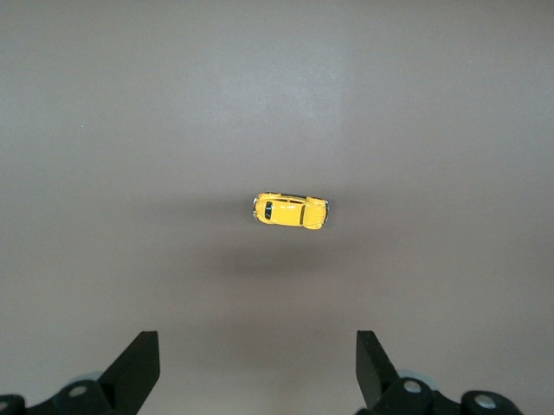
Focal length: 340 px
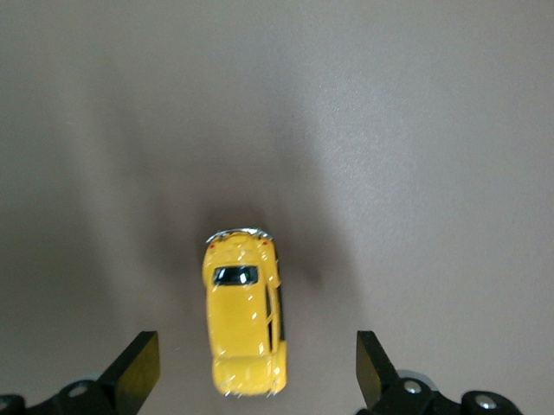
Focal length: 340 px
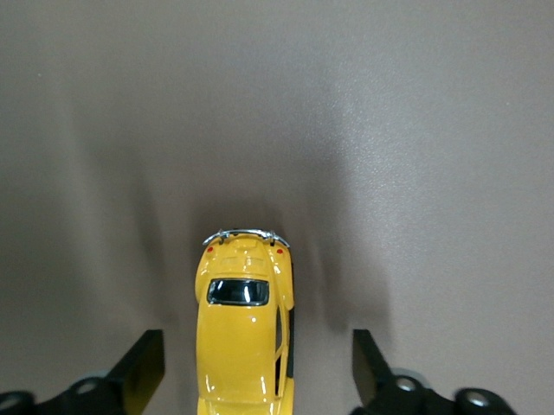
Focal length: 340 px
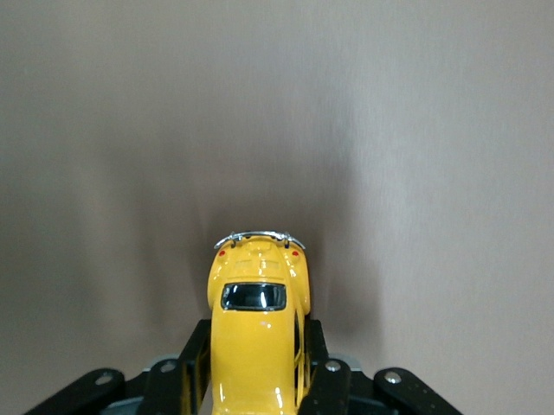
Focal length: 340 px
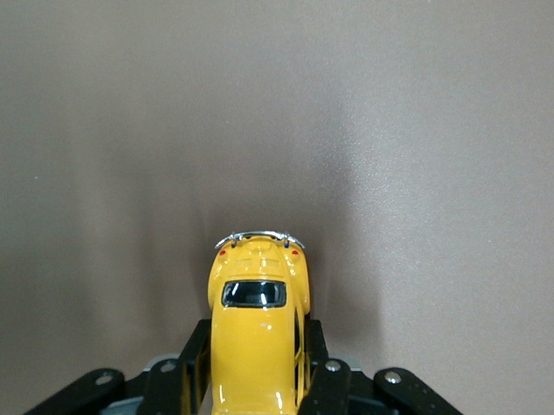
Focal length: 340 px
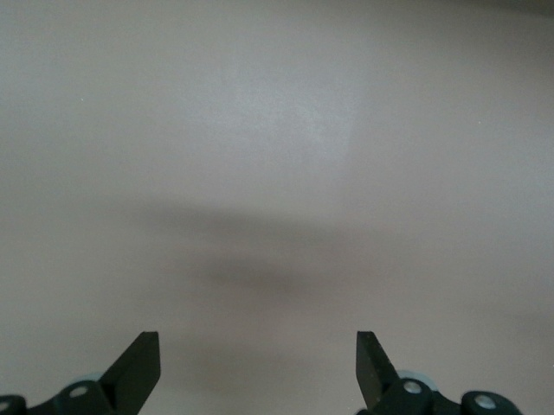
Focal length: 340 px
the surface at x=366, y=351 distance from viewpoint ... 130 millimeters
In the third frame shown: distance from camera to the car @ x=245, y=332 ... 136 millimeters
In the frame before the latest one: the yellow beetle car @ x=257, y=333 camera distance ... 132 millimeters
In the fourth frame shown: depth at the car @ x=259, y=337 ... 131 millimeters
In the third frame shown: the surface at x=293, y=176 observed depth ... 162 millimeters
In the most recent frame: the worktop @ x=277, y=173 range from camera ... 489 millimeters
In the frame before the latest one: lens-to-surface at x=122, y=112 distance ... 163 millimeters
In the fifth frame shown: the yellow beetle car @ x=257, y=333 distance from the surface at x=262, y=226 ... 50 millimeters
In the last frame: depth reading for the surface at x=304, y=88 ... 470 millimeters
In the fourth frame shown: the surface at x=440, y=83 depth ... 144 millimeters
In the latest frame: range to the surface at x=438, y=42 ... 465 millimeters
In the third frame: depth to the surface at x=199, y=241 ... 169 millimeters
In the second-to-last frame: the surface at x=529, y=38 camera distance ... 146 millimeters
